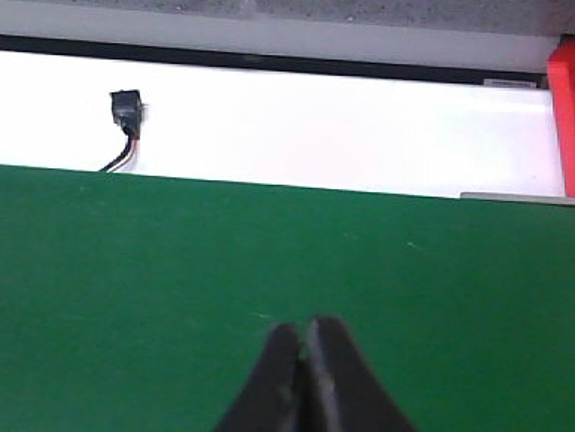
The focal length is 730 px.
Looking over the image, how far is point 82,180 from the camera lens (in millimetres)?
399

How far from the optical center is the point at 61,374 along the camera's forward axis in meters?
0.329

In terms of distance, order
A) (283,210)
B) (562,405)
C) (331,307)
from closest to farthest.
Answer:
1. (562,405)
2. (331,307)
3. (283,210)

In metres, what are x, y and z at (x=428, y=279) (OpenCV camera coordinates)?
(0.067, 0.030, 0.352)

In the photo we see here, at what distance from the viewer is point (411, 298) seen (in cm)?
34.6

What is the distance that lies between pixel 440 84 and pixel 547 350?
0.272m

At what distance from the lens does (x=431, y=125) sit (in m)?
0.518

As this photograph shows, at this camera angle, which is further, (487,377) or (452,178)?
(452,178)

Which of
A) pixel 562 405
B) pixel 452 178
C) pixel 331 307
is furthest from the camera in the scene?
pixel 452 178

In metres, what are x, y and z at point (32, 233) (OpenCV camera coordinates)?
(-0.130, 0.008, 0.377)

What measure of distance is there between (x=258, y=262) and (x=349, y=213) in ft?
0.180

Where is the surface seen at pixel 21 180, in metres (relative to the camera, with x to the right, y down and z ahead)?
(-0.143, -0.019, 0.400)

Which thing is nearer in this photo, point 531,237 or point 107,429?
point 107,429

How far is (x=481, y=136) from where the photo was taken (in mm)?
509

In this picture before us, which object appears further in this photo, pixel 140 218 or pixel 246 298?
pixel 140 218

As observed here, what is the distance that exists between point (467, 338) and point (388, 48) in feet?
0.902

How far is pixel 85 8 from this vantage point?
1.782ft

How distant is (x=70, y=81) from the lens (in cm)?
56.0

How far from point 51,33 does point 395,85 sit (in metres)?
0.272

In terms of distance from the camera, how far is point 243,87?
55.1cm

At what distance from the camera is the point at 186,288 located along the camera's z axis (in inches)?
13.94

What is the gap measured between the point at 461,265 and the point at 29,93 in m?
0.360

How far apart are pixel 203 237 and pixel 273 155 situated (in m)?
0.146
